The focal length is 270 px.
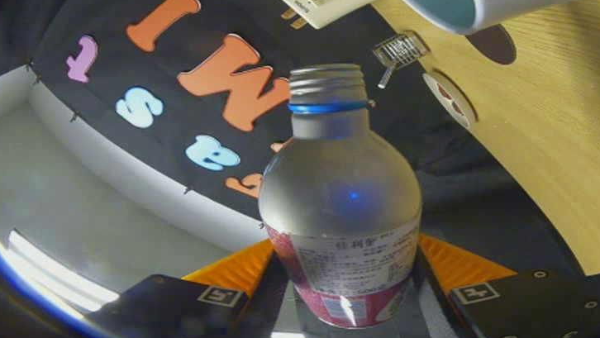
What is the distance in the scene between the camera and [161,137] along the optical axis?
0.992 meters

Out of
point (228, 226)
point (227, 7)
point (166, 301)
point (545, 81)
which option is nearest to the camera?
point (166, 301)

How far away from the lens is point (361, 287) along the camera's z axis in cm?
10.5

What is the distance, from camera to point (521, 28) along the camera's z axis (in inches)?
5.91

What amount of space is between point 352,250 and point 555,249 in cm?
118.6

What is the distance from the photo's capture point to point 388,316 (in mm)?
130

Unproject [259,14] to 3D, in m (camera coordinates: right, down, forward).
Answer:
(-0.137, -0.514, 0.673)

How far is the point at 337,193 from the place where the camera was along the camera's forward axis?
90 millimetres

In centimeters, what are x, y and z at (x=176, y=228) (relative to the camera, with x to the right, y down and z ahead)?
(-83.6, 47.0, 165.5)

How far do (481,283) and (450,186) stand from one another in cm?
122.8

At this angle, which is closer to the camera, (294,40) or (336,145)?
(336,145)

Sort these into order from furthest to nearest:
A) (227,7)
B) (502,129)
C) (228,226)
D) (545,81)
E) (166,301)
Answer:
1. (228,226)
2. (227,7)
3. (502,129)
4. (545,81)
5. (166,301)

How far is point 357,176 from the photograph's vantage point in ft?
0.298

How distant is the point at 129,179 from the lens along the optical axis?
128.9 centimetres

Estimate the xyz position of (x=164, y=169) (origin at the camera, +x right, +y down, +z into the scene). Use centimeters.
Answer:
(-61.6, 1.5, 111.9)

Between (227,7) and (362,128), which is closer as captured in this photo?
(362,128)

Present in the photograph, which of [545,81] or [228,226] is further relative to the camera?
[228,226]

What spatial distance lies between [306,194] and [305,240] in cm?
2.0

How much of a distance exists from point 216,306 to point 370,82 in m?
0.907

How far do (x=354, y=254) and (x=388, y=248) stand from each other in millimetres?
14

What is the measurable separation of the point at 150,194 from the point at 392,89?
4.513 ft

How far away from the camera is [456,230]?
40.51 inches

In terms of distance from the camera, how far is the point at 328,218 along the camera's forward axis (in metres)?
0.090
